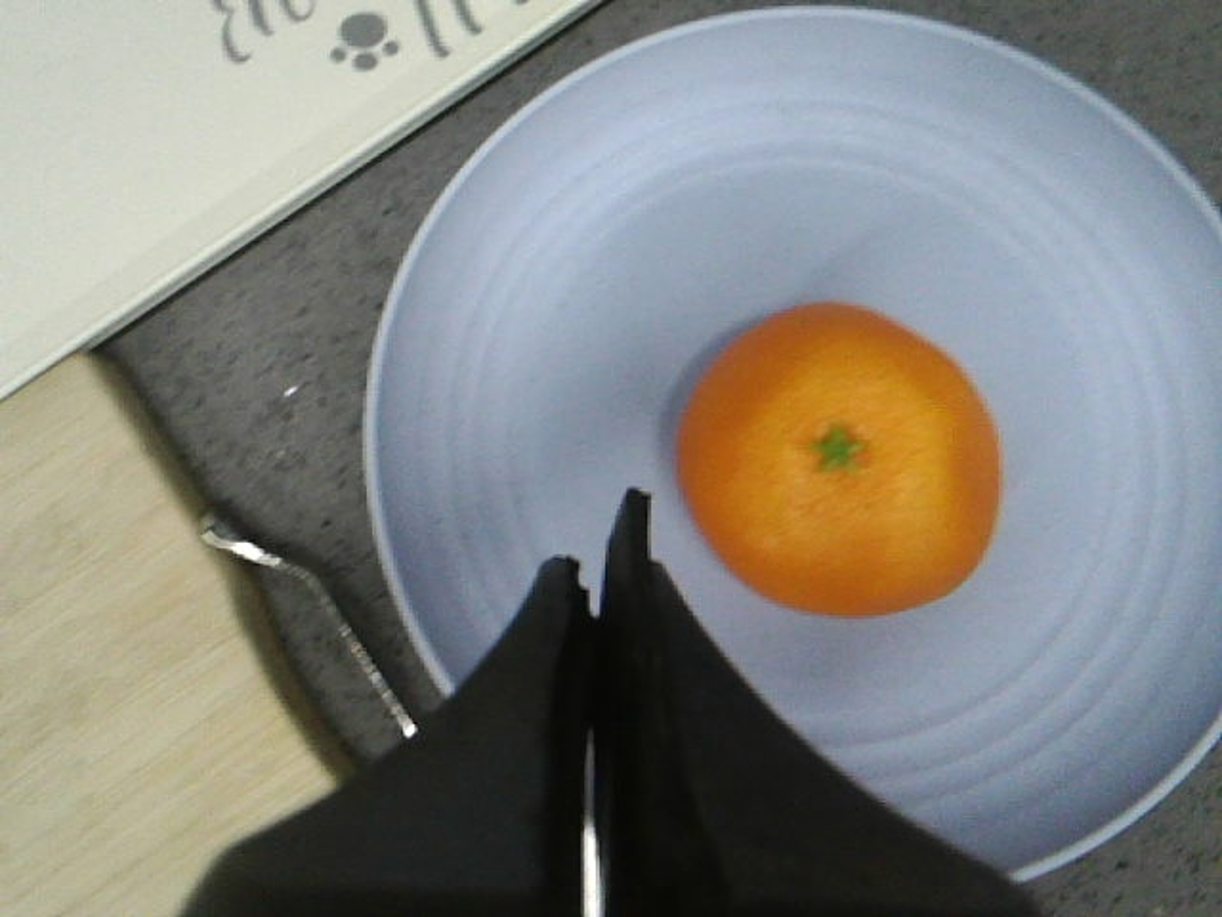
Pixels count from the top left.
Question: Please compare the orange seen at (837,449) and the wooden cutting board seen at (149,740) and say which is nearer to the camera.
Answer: Going with the orange.

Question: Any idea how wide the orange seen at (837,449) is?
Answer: About 0.072 metres across.

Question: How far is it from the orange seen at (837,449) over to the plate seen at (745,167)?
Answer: Estimated: 0.103 metres.

